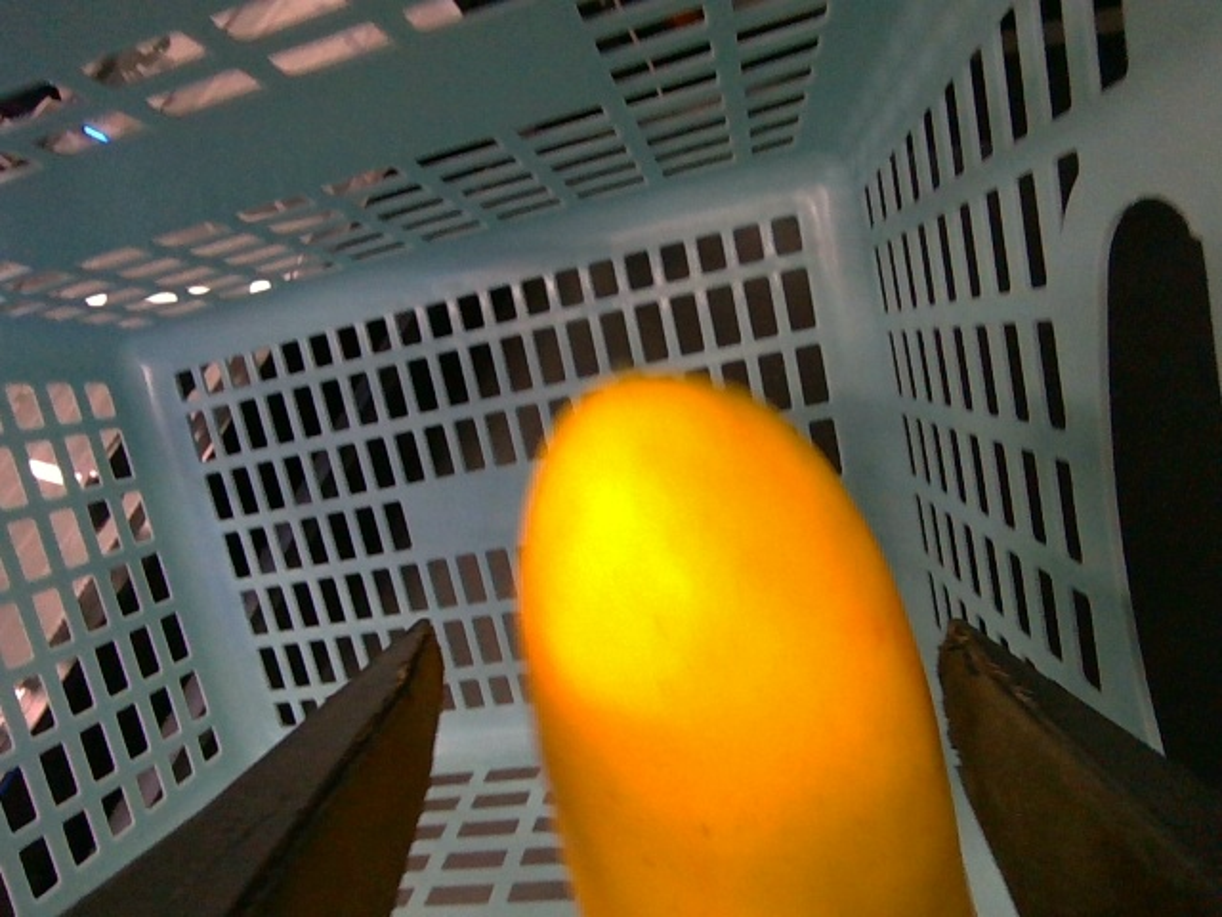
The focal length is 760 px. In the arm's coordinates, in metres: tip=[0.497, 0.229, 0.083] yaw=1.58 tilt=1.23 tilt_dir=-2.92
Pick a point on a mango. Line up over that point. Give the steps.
Mango: at (718, 631)
Where the gripper would land: (671, 638)
Offset right in the picture ~ 0.012 m
Offset up in the picture ~ -0.007 m
Picture right, in the arm's axes = (cos(yaw), sin(yaw)) = (cos(1.58), sin(1.58)) = (-0.009, 1.000)
Picture up, in the arm's axes = (-sin(yaw), cos(yaw)) = (-1.000, -0.009)
Move = offset right * picture right + offset up * picture up = 0.012 * (-0.009, 1.000) + (-0.007) * (-1.000, -0.009) = (0.007, 0.012) m
New position = tip + move = (0.497, 0.229) + (0.007, 0.012) = (0.504, 0.241) m
Length of the move = sqrt(0.007**2 + 0.012**2) = 0.014 m
Lined up before moving (within 0.02 m)? 0.014 < 0.02, so yes
